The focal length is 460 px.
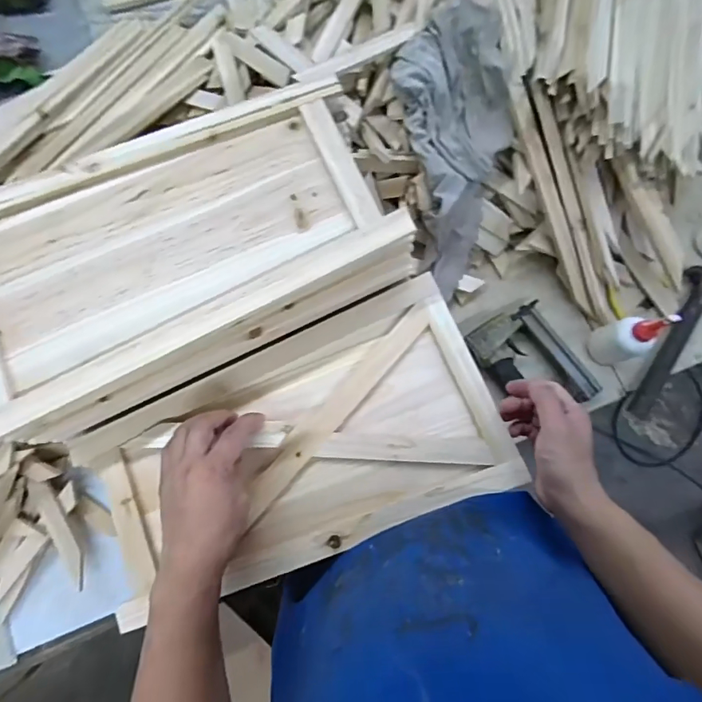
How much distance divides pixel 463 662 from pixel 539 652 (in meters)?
0.047

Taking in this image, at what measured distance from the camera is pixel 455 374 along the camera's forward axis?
52.0 centimetres

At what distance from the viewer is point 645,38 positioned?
679 mm

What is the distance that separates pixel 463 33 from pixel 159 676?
2.709 ft

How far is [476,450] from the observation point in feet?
1.659

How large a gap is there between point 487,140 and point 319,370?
1.416 ft

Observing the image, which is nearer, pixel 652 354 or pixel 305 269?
pixel 305 269

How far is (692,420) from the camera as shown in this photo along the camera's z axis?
1.344 meters

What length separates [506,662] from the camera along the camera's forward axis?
0.865 feet

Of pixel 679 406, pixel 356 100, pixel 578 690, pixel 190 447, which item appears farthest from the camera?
pixel 679 406

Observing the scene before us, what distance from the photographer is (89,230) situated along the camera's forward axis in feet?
1.587

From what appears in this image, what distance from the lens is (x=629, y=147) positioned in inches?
26.08

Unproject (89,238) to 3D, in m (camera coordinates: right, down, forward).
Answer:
(-0.274, -0.118, 0.482)

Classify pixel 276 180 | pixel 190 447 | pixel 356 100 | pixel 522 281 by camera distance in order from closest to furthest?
pixel 190 447, pixel 276 180, pixel 356 100, pixel 522 281

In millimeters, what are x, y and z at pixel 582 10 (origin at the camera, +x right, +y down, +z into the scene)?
(346, -508, 687)

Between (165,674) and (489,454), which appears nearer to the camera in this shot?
(165,674)

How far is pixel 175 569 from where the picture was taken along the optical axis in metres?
0.395

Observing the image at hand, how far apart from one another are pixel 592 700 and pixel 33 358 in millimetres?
516

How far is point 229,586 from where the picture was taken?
1.534ft

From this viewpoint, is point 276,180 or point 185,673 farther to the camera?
point 276,180

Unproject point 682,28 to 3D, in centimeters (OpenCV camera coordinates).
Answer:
(50.8, -49.4, 70.5)

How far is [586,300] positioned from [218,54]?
0.695m

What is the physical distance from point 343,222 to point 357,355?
149 mm
